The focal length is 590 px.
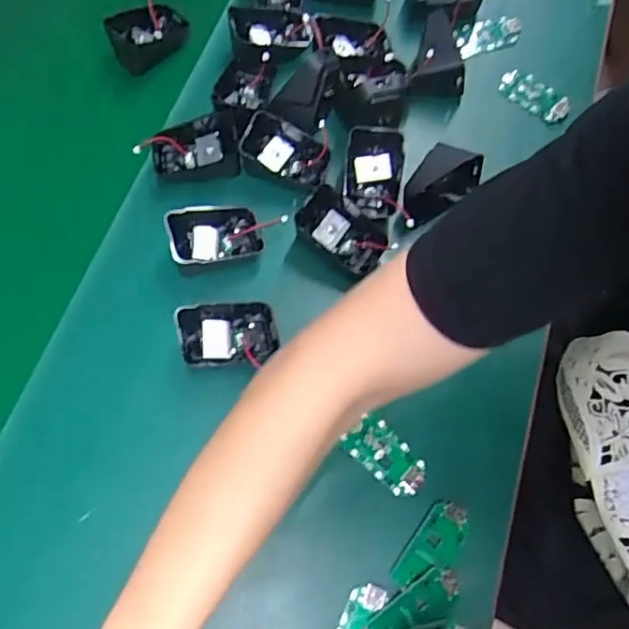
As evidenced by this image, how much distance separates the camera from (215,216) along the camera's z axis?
45.2 cm

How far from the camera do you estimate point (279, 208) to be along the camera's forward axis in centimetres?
48.5

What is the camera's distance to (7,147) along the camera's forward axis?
65.4 centimetres

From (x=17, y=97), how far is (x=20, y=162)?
7.5 centimetres

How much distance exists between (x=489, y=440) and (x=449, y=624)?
0.164m

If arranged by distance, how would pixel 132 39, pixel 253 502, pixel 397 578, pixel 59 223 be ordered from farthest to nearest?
pixel 59 223 → pixel 132 39 → pixel 397 578 → pixel 253 502

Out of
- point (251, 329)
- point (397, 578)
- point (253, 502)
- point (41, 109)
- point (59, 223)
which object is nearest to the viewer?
point (253, 502)

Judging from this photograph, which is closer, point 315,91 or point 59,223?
point 315,91

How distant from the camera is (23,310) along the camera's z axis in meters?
0.773

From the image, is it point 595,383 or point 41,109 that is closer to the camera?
point 595,383

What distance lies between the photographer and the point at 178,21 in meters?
0.548

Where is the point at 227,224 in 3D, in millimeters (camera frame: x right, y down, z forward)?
(-67, -69, 457)

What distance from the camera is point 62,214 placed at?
2.401ft

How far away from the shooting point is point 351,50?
1.745ft

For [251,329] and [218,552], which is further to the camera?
[251,329]

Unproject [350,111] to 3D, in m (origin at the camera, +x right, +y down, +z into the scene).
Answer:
(0.028, -0.160, 0.468)

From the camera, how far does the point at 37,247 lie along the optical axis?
745 millimetres

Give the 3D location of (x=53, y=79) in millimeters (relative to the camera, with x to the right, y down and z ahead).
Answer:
(-273, -247, 623)

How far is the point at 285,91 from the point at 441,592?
0.378 m

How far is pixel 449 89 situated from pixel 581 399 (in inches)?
12.26

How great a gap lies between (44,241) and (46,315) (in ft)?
0.350

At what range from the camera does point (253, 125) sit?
46.9 centimetres

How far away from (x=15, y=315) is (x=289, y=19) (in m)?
0.512
